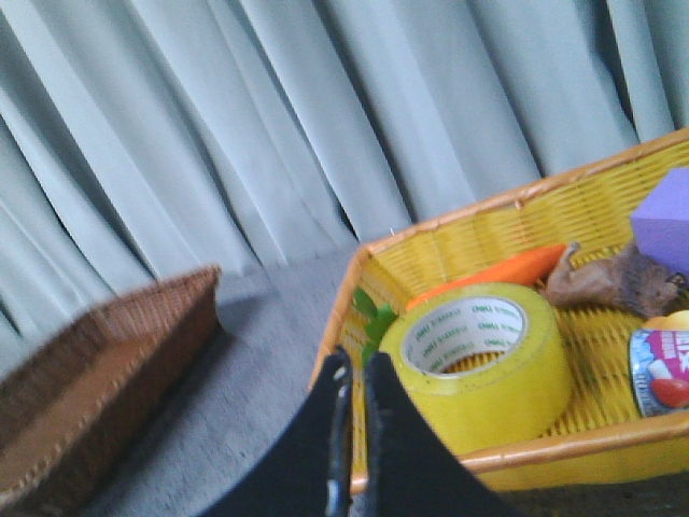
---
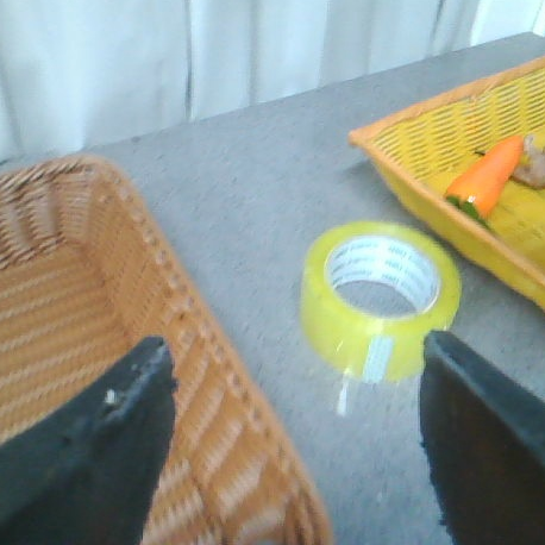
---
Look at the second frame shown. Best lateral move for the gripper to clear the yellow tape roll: left.
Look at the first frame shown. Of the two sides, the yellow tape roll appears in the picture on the right.
